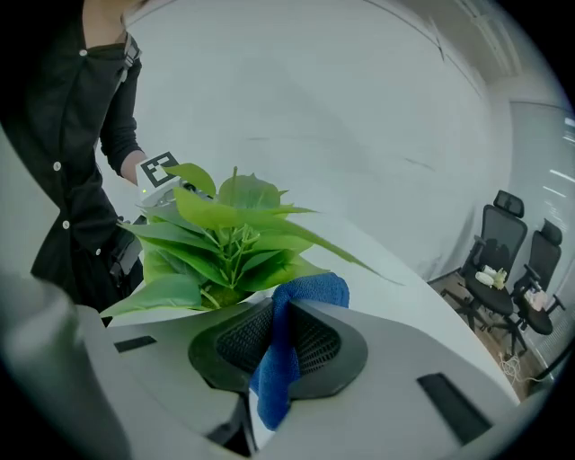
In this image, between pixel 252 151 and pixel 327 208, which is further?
pixel 327 208

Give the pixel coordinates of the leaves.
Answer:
(228, 234)

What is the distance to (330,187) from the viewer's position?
1.760 ft

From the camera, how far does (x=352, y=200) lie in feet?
1.866

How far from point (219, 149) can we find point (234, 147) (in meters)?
0.061

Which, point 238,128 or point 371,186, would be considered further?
point 371,186

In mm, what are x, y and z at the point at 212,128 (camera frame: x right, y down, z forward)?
(-279, -387, 404)

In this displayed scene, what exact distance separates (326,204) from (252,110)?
472 mm

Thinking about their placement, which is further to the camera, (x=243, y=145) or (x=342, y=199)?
(x=342, y=199)

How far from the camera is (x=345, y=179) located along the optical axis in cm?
52.8

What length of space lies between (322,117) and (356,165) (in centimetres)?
23.8

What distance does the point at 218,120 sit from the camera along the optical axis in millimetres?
396

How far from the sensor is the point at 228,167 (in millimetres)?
470

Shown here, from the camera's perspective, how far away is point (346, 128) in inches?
17.48

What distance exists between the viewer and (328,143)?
18.32 inches

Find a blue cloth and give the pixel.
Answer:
[278, 359]

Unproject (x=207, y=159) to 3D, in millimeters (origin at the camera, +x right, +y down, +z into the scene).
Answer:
(-307, -276, 448)

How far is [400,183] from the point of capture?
1.828 feet

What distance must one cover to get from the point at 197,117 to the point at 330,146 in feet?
1.754
